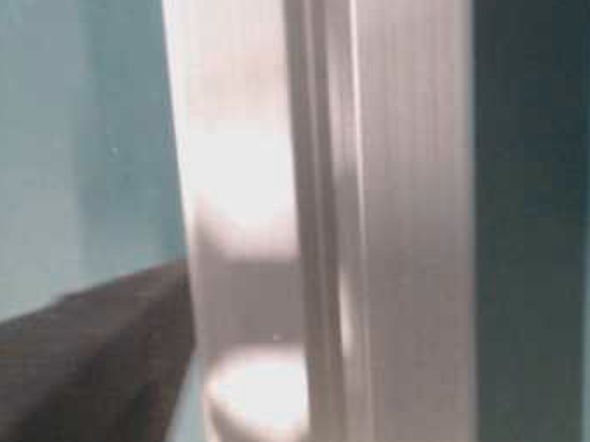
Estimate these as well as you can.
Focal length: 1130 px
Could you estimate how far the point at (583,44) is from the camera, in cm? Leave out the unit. 16
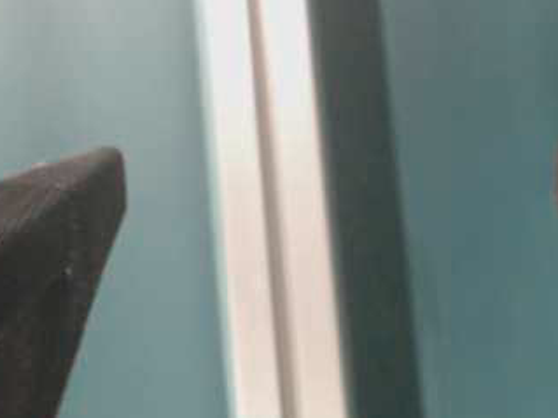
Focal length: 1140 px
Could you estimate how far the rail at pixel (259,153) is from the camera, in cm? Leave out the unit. 39
